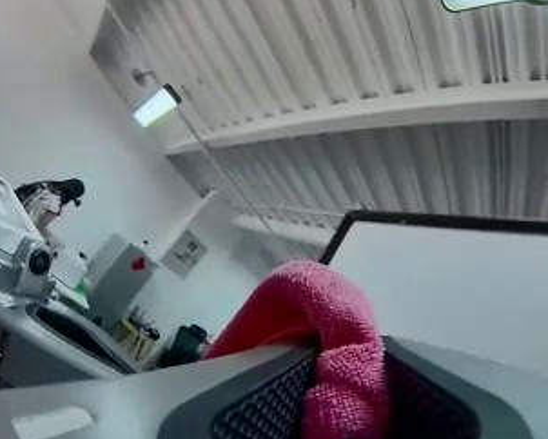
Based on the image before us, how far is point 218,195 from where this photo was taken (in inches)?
171.36

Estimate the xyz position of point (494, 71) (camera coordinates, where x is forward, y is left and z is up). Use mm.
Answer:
(941, -1017, 732)

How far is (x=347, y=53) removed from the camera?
1425mm

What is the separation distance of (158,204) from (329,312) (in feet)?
13.844

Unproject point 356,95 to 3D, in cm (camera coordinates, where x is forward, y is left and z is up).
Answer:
(161.8, -49.9, 80.6)

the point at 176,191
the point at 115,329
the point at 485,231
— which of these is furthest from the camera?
the point at 176,191

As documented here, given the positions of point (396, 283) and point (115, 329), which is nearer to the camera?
point (396, 283)

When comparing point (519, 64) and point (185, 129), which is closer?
point (519, 64)

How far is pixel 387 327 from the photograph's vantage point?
25.8 centimetres

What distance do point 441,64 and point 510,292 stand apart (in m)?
1.407

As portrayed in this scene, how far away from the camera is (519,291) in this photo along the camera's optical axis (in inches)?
7.38

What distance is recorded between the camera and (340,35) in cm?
136.4

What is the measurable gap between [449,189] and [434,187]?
110mm

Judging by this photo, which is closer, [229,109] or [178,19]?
[178,19]

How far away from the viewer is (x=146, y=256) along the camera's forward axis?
3394 millimetres

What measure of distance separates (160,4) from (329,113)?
70.24 inches

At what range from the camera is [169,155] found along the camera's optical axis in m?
3.957

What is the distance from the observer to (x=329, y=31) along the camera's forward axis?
54.77 inches

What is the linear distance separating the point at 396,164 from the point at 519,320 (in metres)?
1.836

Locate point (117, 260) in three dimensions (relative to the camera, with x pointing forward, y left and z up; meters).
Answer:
(3.110, 1.788, -0.457)

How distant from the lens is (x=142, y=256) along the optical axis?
11.008 ft

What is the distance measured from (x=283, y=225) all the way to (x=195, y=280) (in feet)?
5.203

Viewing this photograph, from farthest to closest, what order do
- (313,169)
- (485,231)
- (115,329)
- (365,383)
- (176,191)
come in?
(176,191)
(115,329)
(313,169)
(485,231)
(365,383)
